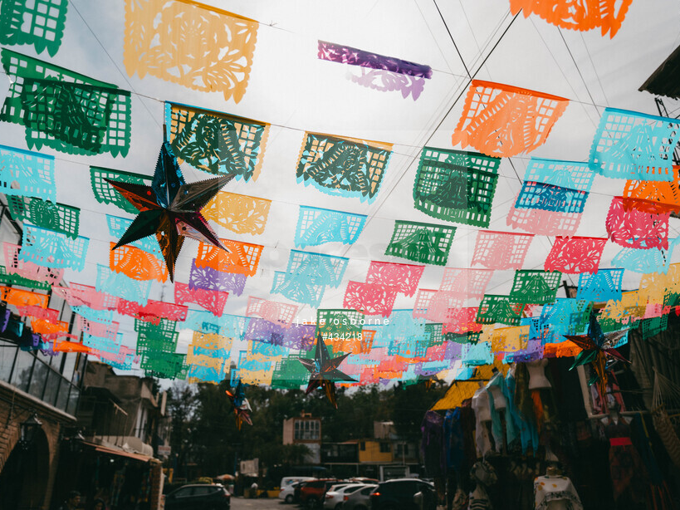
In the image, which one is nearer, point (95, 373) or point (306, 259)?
point (306, 259)

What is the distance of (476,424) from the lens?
32.0 feet

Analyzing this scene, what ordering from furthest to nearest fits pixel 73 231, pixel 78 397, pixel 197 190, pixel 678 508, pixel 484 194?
pixel 78 397, pixel 678 508, pixel 73 231, pixel 484 194, pixel 197 190

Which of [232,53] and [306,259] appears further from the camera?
[306,259]

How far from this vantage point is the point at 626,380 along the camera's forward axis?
919 cm

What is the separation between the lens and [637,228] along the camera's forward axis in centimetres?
499

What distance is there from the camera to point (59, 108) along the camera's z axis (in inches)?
140

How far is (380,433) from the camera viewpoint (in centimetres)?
4072

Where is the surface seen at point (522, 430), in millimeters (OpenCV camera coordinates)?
(3577, 3436, 8435)

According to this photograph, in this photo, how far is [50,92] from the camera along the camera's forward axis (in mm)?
3484

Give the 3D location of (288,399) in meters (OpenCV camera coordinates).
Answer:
(-5.31, 15.00, 44.82)

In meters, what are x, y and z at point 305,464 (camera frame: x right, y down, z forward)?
(-2.90, 17.94, 37.02)

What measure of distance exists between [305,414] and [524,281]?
3977 cm

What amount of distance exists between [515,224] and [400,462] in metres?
37.8

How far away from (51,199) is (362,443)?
1537 inches

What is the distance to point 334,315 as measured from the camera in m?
7.99

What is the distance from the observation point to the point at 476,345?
900 cm

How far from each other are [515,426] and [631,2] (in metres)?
7.94

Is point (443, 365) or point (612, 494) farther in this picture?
point (443, 365)

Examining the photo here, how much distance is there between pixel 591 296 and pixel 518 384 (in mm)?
2789

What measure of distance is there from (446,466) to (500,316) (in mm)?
5522

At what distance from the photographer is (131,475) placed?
61.2 ft

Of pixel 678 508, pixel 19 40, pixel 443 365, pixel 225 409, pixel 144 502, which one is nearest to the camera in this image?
pixel 19 40
